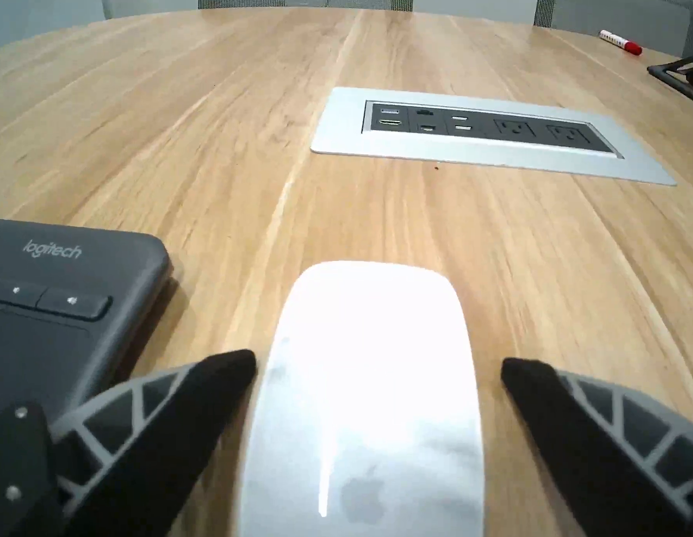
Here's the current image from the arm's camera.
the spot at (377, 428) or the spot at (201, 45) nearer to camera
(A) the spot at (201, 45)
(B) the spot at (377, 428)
B

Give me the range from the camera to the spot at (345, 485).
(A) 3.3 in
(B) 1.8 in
A

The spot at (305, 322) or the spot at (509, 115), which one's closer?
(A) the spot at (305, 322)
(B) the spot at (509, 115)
A

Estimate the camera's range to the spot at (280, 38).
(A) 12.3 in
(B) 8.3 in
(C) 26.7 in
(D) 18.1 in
D

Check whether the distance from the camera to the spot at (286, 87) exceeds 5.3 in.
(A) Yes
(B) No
A

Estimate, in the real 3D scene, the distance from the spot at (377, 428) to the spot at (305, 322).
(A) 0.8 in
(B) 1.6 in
B

